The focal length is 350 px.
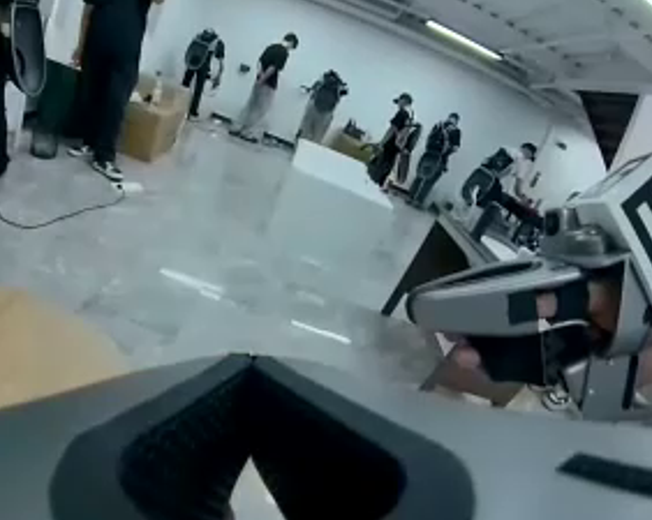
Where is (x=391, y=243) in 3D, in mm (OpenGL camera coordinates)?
(664, 155, -3578)

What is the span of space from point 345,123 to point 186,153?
2882mm

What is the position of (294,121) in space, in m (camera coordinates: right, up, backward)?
(-0.447, 2.189, -5.219)

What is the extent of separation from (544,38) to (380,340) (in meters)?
4.50

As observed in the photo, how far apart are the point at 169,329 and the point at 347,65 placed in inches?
192.17

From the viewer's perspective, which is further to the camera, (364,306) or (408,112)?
(408,112)

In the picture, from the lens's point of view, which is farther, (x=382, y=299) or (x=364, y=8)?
(x=364, y=8)

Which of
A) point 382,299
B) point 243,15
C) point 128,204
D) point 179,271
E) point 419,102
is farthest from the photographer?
point 419,102

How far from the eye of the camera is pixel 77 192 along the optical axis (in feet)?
5.83

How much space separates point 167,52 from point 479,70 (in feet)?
15.83

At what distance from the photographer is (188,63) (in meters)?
4.31

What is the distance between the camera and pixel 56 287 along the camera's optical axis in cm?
118.7

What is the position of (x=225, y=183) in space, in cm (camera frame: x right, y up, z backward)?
(-91.6, 69.4, -305.4)

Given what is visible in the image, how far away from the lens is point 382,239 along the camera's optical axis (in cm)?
360.8

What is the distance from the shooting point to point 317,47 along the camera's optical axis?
15.428 ft

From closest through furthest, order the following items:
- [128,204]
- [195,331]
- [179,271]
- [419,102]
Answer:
[195,331] < [179,271] < [128,204] < [419,102]

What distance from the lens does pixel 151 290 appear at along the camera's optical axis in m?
1.49

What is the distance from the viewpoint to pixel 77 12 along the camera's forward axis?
2.16 m

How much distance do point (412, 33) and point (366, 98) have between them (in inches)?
48.07

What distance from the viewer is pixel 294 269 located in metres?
2.29

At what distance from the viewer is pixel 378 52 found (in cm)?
476.5

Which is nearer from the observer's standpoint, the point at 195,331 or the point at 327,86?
the point at 195,331

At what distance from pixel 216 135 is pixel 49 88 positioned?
2.65 metres
